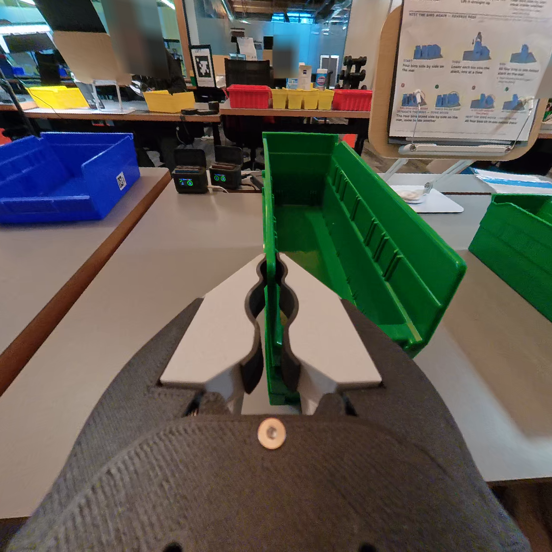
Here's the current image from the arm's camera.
Operator: dist the blue bin at (65, 179) to the stand at (382, 103)?
Robot: About 779 millimeters
Operator: As seen in the photo, which lies farther from the camera: the blue bin at (65, 179) or the green bin at (373, 239)?
Robot: The blue bin
Operator: how far away is the surface at (337, 338) from the green bin at (373, 239)
Robot: About 161 millimeters
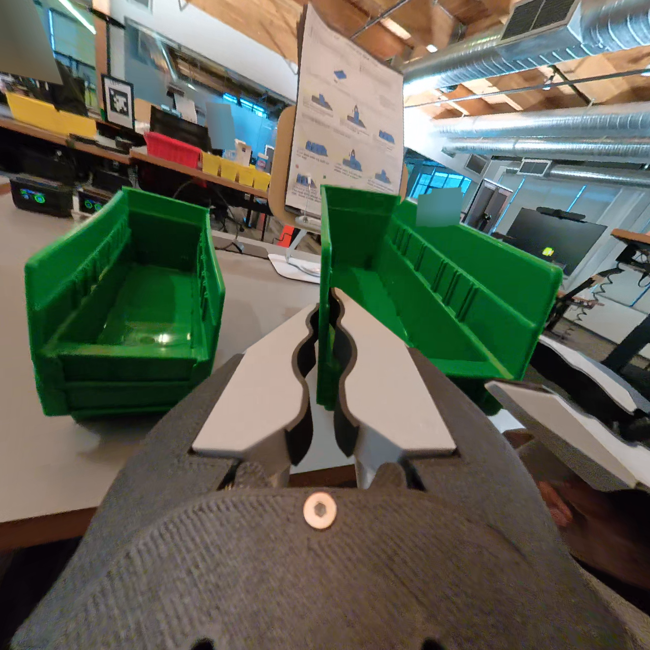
Operator: dist the grey desk at (70, 457) to the lifted bin at (439, 291)?
Robot: About 290 millimeters
Operator: As seen in the photo, which lies farther from the camera: the surface at (103, 282) or the lifted bin at (439, 291)?
Robot: The surface at (103, 282)
Operator: how far away is the surface at (95, 12) from the surface at (647, 169)
Robot: About 9269 millimeters
